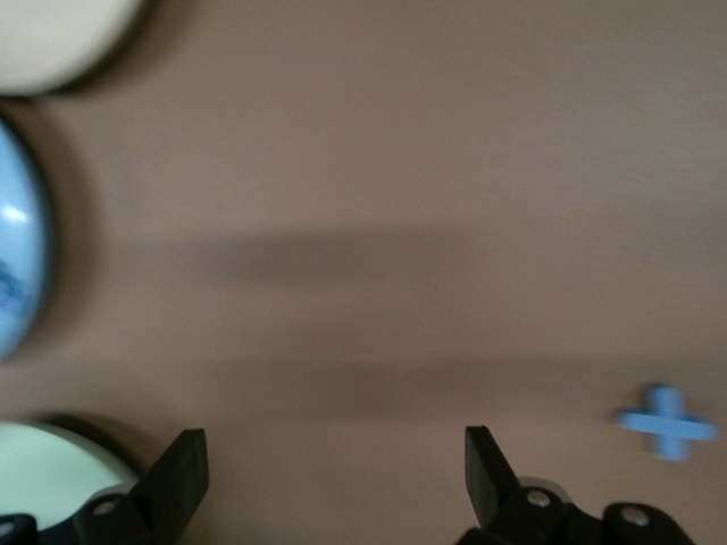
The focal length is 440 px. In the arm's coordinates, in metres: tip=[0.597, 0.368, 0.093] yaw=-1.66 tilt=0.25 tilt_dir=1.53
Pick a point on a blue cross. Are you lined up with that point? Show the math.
Blue cross: pixel (665, 420)
Going straight down, the gripper lands at: (386, 357)
Error right in the picture ≈ 0.143 m
Error up in the picture ≈ -0.022 m
Picture right, in the arm's axes = (cos(yaw), sin(yaw)) = (cos(-1.66), sin(-1.66)) = (-0.089, -0.996)
Picture up, in the arm's axes = (-sin(yaw), cos(yaw)) = (0.996, -0.089)
Move = error right × picture right + error up × picture up = 0.143 × (-0.089, -0.996) + (-0.022) × (0.996, -0.089) = (-0.035, -0.140) m
Target = tip + move = (0.597, 0.368) + (-0.035, -0.140) = (0.562, 0.228) m
Distance to move = √((-0.035)² + (-0.140)²) = 0.144 m
Lined up (within 0.02 m)? 0.144 ≥ 0.02, so no
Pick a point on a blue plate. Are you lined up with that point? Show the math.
Blue plate: pixel (26, 224)
Going straight down, the gripper lands at: (386, 357)
Error right in the picture ≈ -0.229 m
Error up in the picture ≈ 0.079 m
Picture right, in the arm's axes = (cos(yaw), sin(yaw)) = (cos(-1.66), sin(-1.66)) = (-0.089, -0.996)
Picture up, in the arm's axes = (-sin(yaw), cos(yaw)) = (0.996, -0.089)
Move = error right × picture right + error up × picture up = -0.229 × (-0.089, -0.996) + 0.079 × (0.996, -0.089) = (0.099, 0.221) m
Target = tip + move = (0.597, 0.368) + (0.099, 0.221) = (0.696, 0.589) m
Distance to move = √(0.099² + 0.221²) = 0.242 m
Lined up (within 0.02 m)? 0.242 ≥ 0.02, so no
